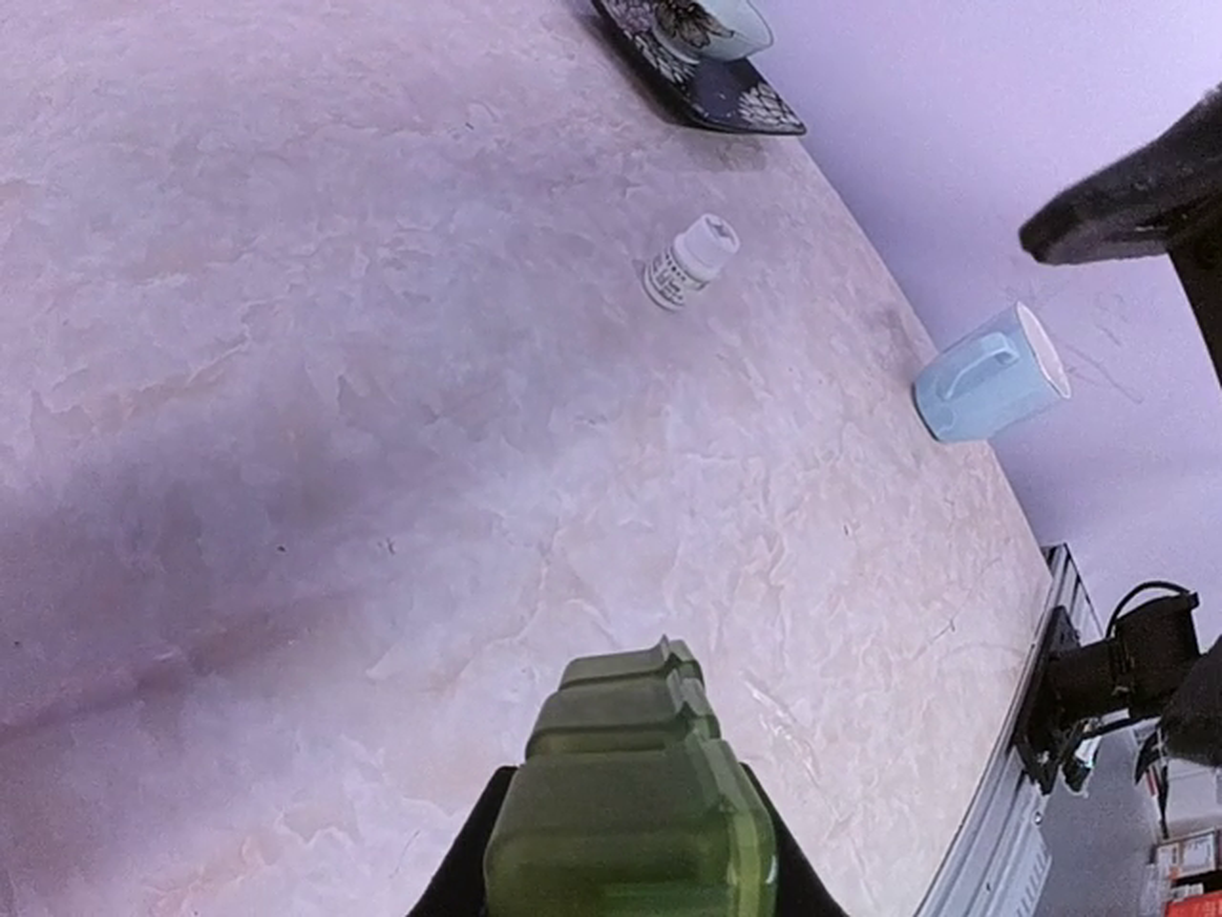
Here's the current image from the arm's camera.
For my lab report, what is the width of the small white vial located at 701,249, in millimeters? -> 27
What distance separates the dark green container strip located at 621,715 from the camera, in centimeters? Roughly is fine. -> 8
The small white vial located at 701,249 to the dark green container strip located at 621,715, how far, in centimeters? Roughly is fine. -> 28
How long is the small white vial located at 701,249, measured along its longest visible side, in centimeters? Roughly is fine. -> 6
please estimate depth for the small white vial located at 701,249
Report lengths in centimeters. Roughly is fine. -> 32
